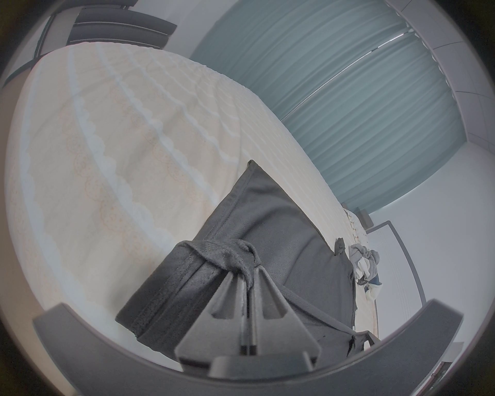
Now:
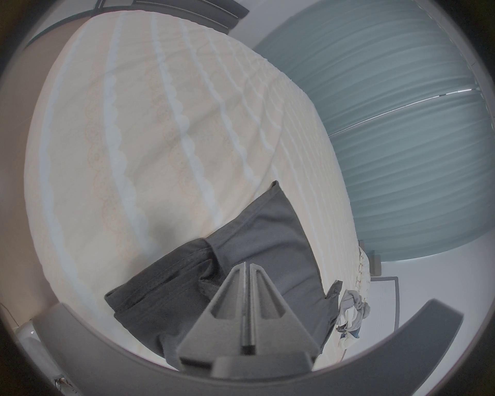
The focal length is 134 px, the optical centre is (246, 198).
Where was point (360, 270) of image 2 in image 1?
[353, 227]
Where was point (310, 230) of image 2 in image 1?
[295, 198]
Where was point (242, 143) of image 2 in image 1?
[211, 134]
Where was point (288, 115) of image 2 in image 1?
[240, 108]
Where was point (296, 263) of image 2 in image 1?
[296, 225]
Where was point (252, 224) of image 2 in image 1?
[245, 197]
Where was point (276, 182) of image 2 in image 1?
[251, 160]
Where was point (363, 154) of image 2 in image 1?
[316, 126]
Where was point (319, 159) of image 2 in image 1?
[279, 140]
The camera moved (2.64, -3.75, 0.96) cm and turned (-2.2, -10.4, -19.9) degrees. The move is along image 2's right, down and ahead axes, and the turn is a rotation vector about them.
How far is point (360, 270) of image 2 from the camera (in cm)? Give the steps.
Same point in image 1: (353, 227)
Lens distortion: too large to triangulate
Estimated depth ≈ 88.6 cm
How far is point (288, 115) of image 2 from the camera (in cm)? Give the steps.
Same point in image 1: (240, 108)
Lens distortion: too large to triangulate
Estimated depth ≈ 38.3 cm
